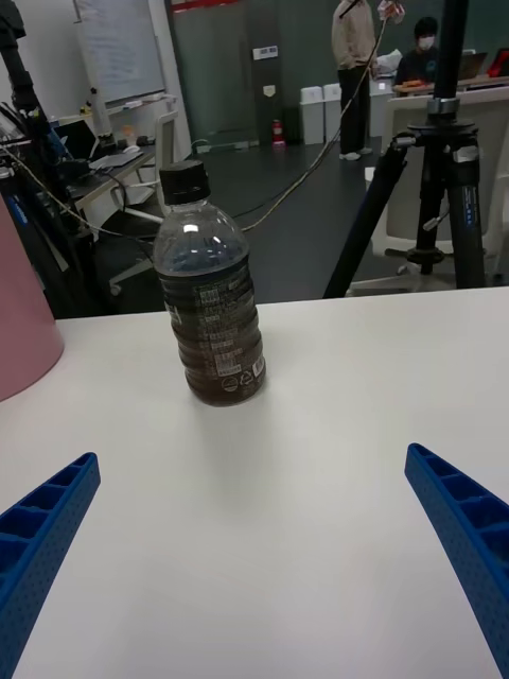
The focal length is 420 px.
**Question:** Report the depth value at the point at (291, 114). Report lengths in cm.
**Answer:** ~577 cm

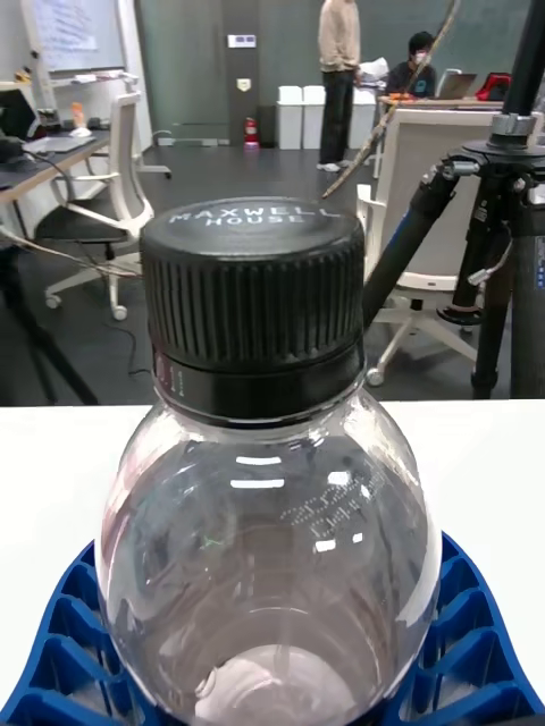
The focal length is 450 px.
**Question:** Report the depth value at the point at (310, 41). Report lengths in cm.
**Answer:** ~508 cm

